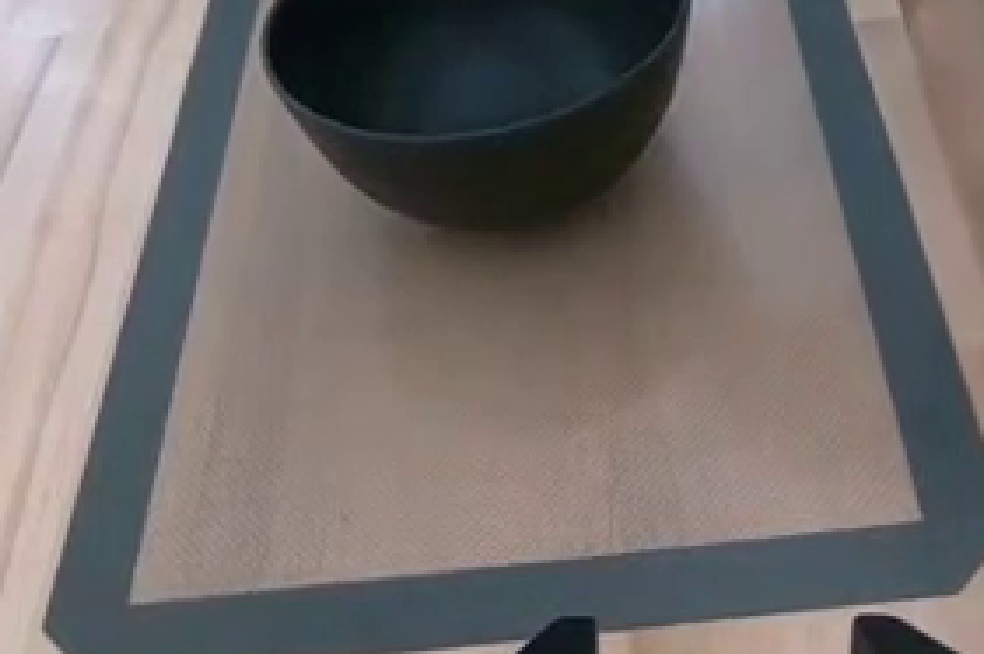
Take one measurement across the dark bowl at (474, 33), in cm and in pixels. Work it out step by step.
Actual size ≈ 14.2 cm
Opposite edges: (267, 59), (681, 59)
Size in pixels = 681 - 267 = 414 px
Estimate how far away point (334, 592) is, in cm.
34.7
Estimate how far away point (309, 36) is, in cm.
40.8
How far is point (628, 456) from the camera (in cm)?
36.5
